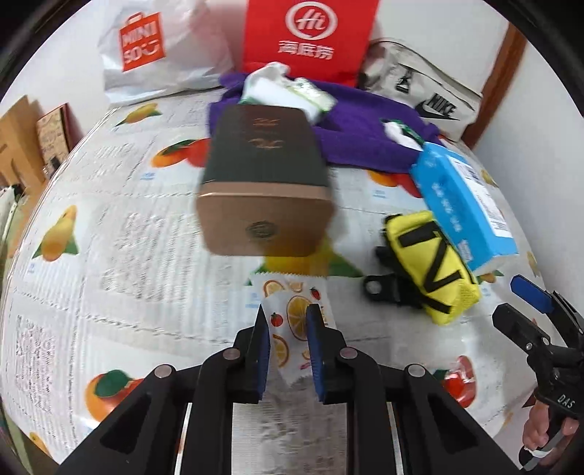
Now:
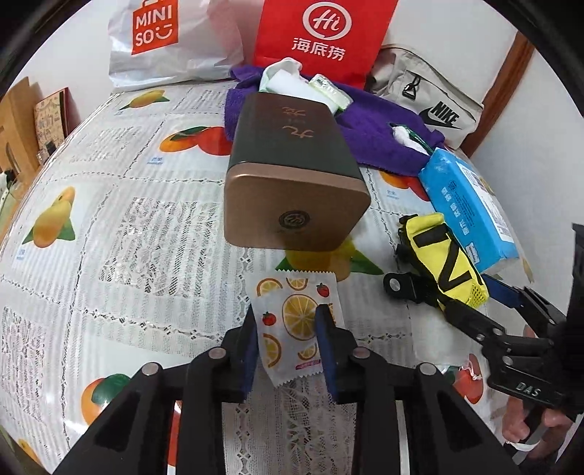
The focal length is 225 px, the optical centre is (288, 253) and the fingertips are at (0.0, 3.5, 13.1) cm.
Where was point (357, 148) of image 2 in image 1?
[340, 150]
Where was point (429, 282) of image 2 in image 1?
[413, 283]
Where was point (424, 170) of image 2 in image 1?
[415, 166]
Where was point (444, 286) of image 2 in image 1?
[429, 287]
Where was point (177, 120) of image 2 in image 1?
[168, 134]
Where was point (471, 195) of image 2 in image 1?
[462, 190]
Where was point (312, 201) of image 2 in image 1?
[277, 212]
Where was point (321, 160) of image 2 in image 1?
[287, 170]
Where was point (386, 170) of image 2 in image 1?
[374, 168]
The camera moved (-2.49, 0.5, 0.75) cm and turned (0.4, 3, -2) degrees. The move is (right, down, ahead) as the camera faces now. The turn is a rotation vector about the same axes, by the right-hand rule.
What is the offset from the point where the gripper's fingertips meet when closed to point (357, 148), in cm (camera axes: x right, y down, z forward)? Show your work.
Same point in image 1: (340, 150)
Lens distortion: too large to triangulate
Estimated depth ~ 20.8 cm
Right of the camera ~ 7.2 cm
Down from the camera ~ -10.9 cm
Offset = (right, down, depth) - fingertips = (7.2, -10.9, 20.8) - (0.0, 3.5, 13.1) = (7.2, -14.4, 7.7) cm
Is that point where the fingertips would close? no
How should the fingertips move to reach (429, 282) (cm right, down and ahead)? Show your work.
Same point in image 1: (413, 283)
Lens distortion: too large to triangulate
Estimated depth ~ 15.5 cm
Right of the camera ~ 11.5 cm
Down from the camera ~ 2.3 cm
Offset = (right, down, depth) - fingertips = (11.5, 2.3, 15.5) - (0.0, 3.5, 13.1) = (11.5, -1.2, 2.4) cm
Is that point where the fingertips would close? no
